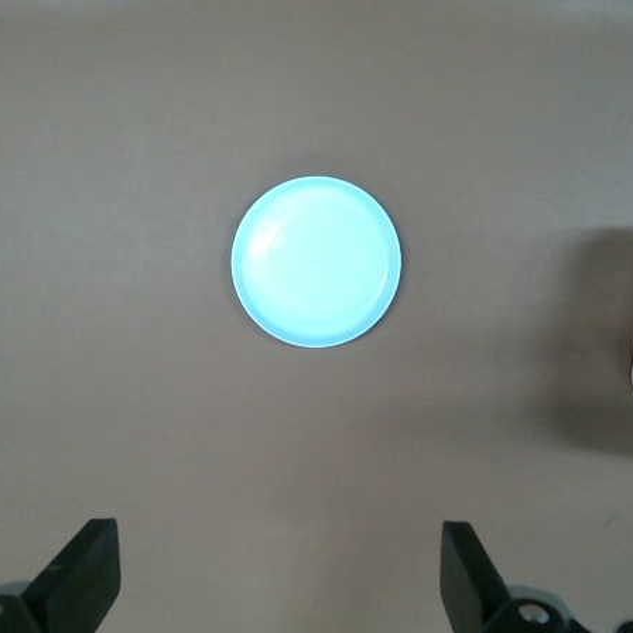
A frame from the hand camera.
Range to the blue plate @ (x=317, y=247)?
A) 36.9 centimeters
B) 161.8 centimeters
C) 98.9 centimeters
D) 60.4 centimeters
D
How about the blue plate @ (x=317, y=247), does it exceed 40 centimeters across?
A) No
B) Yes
A
